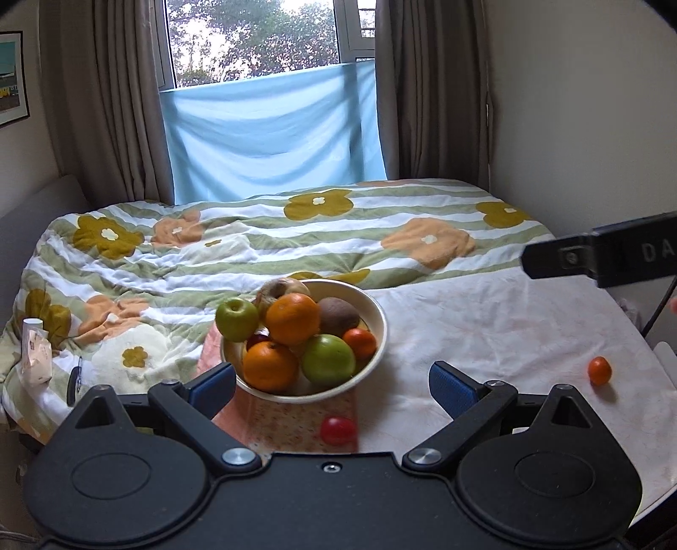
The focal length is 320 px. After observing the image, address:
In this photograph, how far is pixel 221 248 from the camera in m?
1.010

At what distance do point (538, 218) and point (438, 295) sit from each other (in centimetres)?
105.0

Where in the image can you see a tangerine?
(599, 370)

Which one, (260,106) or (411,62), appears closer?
(411,62)

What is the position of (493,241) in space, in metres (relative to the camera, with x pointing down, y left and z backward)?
(-0.165, -0.508, -0.892)

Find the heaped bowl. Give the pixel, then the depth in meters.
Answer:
(380,336), 0.355 meters

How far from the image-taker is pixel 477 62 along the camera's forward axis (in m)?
1.090

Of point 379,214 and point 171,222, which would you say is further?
point 171,222

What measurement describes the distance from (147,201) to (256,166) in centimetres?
59.8

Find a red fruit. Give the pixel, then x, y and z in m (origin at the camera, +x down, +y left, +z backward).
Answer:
[337,430], at (0.127, -0.005, -0.276)

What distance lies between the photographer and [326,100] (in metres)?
1.372

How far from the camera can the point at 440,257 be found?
0.853 meters

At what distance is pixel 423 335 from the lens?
386mm

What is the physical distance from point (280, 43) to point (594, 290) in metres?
1.617

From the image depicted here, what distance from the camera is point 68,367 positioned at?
610 mm

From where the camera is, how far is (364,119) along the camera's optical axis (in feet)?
4.764

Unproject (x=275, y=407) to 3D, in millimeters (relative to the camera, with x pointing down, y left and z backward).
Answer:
(122, 61, -323)

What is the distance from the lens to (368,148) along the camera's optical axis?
1.553 meters

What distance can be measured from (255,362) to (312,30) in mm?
1622

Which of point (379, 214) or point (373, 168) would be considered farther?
point (373, 168)
